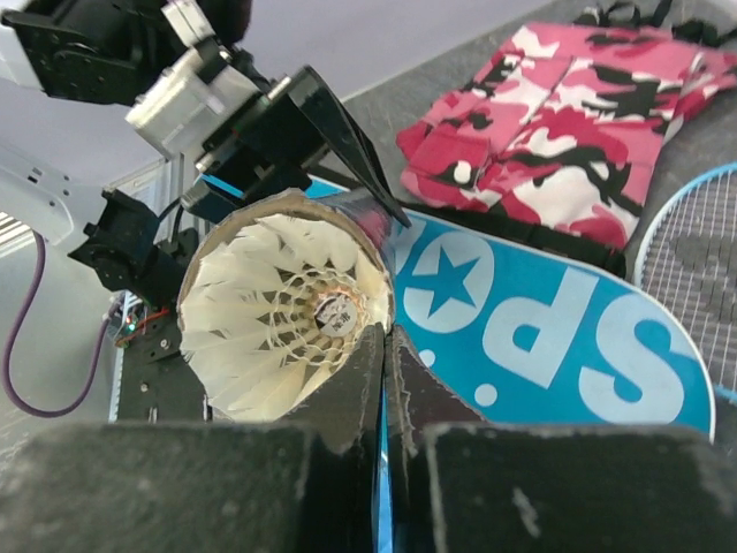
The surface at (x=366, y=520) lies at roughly 6.2 cm from the camera.
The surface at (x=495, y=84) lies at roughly 60.4 cm from the camera.
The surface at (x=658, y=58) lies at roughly 50.3 cm from the camera.
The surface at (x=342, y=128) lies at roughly 31.7 cm from the camera.
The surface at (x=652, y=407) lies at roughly 34.6 cm from the camera.
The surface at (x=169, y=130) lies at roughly 25.7 cm from the camera.
